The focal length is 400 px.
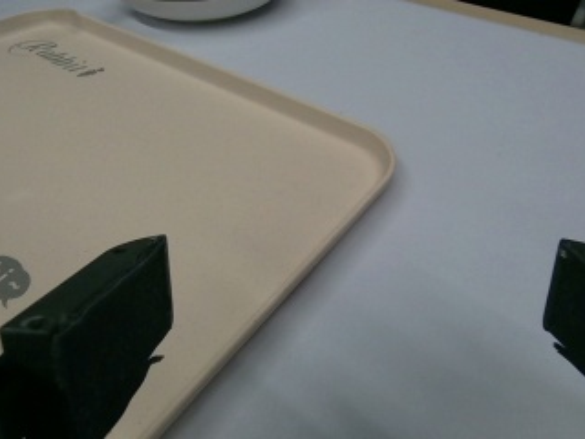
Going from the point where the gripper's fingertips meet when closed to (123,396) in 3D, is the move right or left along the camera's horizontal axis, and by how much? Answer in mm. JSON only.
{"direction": "left", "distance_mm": 46}

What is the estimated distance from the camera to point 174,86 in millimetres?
296

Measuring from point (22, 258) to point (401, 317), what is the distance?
0.590ft

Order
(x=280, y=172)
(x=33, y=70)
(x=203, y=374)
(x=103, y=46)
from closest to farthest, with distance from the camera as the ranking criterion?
(x=203, y=374) → (x=280, y=172) → (x=33, y=70) → (x=103, y=46)

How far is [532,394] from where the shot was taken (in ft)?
0.48

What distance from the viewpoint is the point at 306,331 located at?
0.559 ft

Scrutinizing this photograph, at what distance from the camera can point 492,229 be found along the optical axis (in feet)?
0.66

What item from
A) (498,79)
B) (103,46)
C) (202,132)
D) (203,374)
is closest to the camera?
(203,374)

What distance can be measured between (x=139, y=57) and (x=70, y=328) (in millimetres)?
319

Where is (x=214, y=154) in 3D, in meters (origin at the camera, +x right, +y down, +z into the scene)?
(-0.046, -0.039, 0.244)

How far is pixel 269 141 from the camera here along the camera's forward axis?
249 mm

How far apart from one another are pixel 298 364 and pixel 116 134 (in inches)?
7.48

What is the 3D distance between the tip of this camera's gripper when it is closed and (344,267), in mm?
82

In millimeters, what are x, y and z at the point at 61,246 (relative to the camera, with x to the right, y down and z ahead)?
(-113, 13, 201)

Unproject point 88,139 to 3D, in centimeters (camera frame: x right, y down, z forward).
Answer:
(-12.8, -5.0, 25.8)

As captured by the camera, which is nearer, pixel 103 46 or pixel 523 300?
pixel 523 300

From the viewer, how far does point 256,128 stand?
25.8 cm

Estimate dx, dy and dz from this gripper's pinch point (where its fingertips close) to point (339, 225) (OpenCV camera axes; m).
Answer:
(0.007, -0.003, 0.082)

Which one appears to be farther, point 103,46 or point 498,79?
point 103,46

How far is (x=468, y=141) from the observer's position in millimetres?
250

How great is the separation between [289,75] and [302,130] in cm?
7.9

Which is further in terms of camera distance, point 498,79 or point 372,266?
point 498,79

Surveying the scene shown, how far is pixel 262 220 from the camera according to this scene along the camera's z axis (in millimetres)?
208

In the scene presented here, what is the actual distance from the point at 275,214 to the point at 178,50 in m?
0.18

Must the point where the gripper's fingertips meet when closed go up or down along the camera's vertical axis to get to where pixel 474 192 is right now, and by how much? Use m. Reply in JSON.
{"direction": "up", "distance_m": 0.022}

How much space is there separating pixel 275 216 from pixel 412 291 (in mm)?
78

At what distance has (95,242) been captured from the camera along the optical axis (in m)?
0.20
